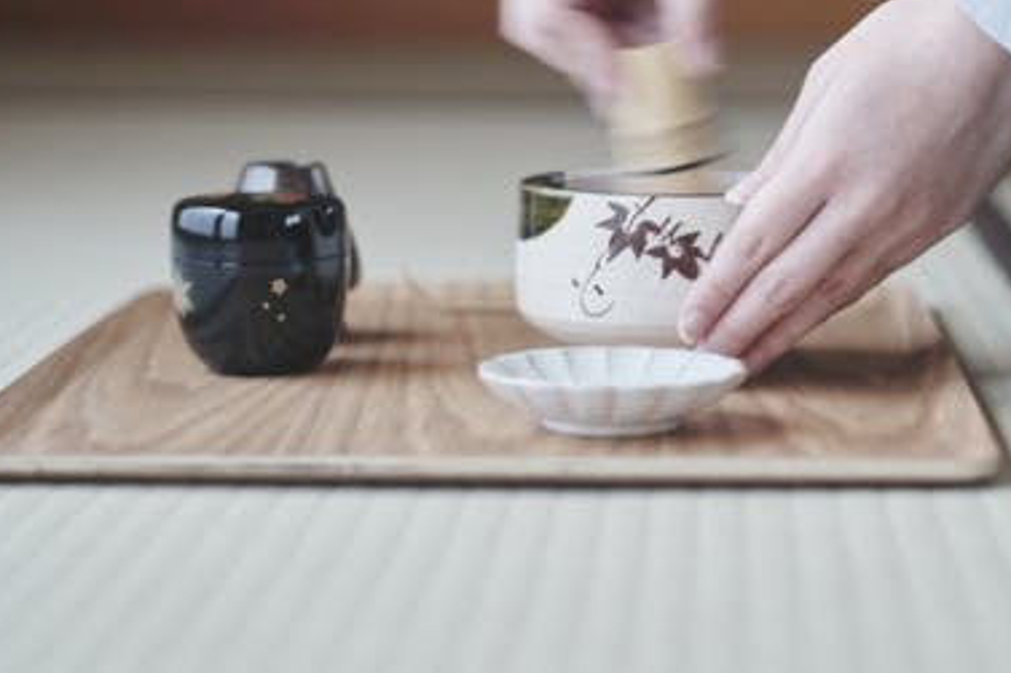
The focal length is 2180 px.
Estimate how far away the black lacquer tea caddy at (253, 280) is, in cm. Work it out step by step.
Endpoints: (264, 160), (264, 376)
Physical span: about 12.2 cm
Span in the image = 376 - 160 = 216 px
Distance = focal length * physical span / span in the image = 2180 * 12.2 / 216 = 123.1 cm
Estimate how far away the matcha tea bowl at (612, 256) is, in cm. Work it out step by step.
Endpoints: (517, 224), (730, 224)
Physical span: about 11.9 cm
Span in the image = 730 - 517 = 213 px
Distance = focal length * physical span / span in the image = 2180 * 11.9 / 213 = 121.8 cm
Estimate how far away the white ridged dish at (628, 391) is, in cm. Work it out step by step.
Endpoints: (477, 378), (746, 378)
Physical span: about 13.3 cm
Span in the image = 746 - 477 = 269 px
Distance = focal length * physical span / span in the image = 2180 * 13.3 / 269 = 107.8 cm
